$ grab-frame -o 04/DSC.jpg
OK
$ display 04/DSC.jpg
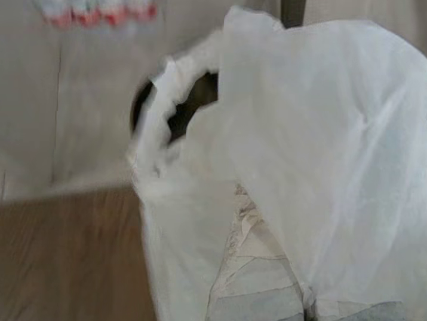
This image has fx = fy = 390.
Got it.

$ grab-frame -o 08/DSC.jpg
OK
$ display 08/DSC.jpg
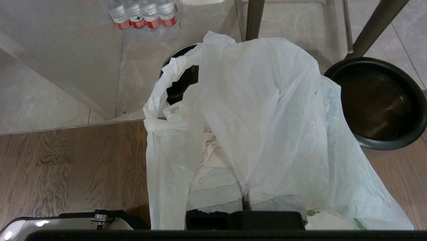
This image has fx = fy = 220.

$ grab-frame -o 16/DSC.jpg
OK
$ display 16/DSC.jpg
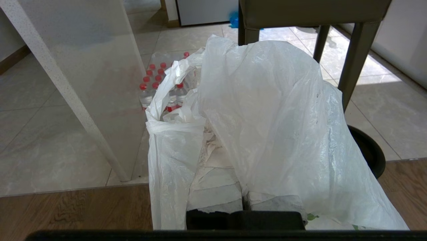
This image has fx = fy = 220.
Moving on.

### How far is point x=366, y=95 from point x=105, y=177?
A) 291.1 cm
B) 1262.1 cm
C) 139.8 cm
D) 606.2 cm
C)

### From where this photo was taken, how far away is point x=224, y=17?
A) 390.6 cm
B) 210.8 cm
B)

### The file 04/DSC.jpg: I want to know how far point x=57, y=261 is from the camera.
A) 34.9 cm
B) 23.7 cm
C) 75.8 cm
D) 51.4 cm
C)

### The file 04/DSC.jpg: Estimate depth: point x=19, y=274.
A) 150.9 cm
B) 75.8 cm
B)

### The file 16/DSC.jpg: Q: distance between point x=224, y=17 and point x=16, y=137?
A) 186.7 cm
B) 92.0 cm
A)

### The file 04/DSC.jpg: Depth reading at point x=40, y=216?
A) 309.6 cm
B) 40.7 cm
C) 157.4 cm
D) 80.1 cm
D)

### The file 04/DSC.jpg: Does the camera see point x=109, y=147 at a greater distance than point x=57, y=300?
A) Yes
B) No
A)

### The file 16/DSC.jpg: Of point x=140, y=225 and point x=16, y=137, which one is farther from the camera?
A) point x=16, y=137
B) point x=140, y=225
A)

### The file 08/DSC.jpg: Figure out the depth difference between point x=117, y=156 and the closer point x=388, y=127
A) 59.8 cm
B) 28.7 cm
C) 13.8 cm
B)

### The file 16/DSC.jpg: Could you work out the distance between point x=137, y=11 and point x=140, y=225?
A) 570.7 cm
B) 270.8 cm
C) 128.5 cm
B)

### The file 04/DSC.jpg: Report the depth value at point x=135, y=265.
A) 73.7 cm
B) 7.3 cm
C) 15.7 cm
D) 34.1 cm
A)

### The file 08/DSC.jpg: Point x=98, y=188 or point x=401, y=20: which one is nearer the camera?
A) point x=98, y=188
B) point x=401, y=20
A)

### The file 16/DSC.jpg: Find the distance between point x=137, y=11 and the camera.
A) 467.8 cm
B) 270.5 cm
B)

